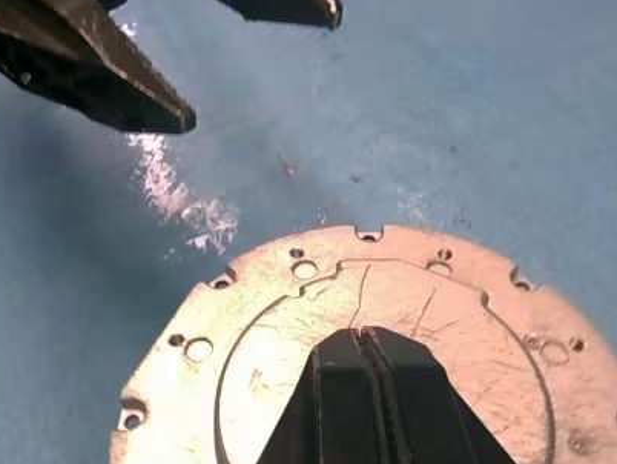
### Q: distance between the round silver-grey metal lid seen at (468,354) and the spot at (508,268)? Answer in cm.
2.5cm

### How much extra depth does the spot at (399,248) have over the round silver-grey metal lid seen at (468,354)? Answer in cm.
2.1cm

### How far from the camera would you say the spot at (364,394) is? Answer in cm.
7.5cm

### Which lies at a shorter distance from the camera: the spot at (379,126) or the spot at (484,331)?
the spot at (484,331)

### distance camera the spot at (591,403)
Answer in cm.
10.4cm

